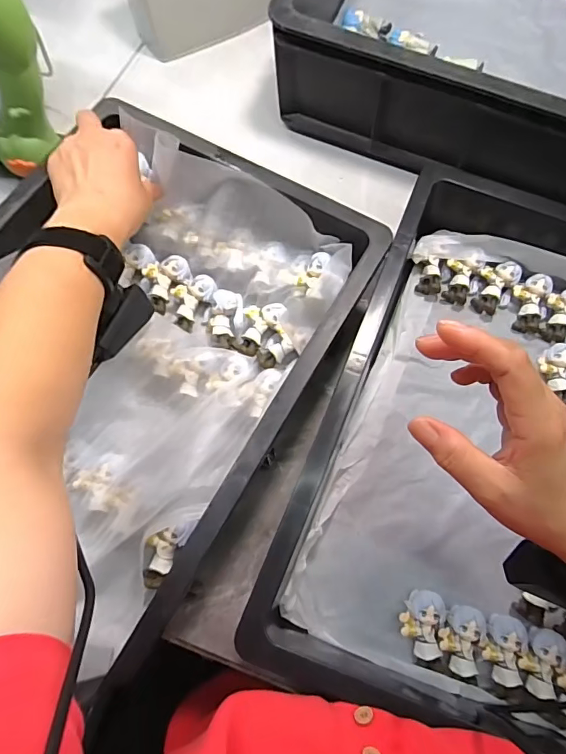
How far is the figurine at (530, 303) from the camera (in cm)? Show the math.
Edges: (538, 273), (520, 332)
Real size ≈ 6.4 cm
Apparent size = √((538 − 520)² + (332 − 273)²) = 62 px
Focal length ≈ 450 px
Depth = focal length × real size ÷ apparent size = 450 × 6.4 ÷ 62 = 46.5 cm
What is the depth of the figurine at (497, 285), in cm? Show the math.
Edges: (515, 262), (476, 312)
Real size ≈ 6.6 cm
Apparent size = √((515 − 476)² + (312 − 262)²) = 63 px
Depth = focal length × real size ÷ apparent size = 450 × 6.6 ÷ 63 = 47.1 cm
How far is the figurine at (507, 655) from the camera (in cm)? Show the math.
Edges: (508, 614), (501, 696)
Real size ≈ 6.6 cm
Apparent size = √((508 − 501)² + (696 − 614)²) = 82 px
Depth = focal length × real size ÷ apparent size = 450 × 6.6 ÷ 82 = 36.2 cm
